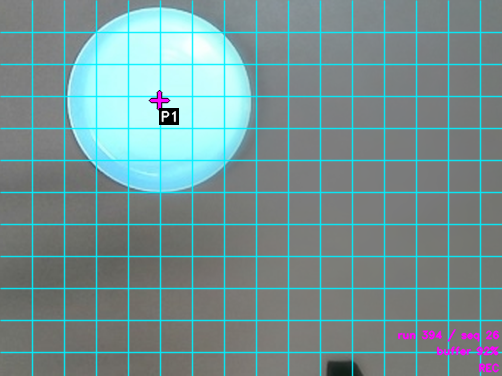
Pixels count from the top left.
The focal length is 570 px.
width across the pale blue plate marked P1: 18.7cm
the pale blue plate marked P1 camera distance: 58.8cm
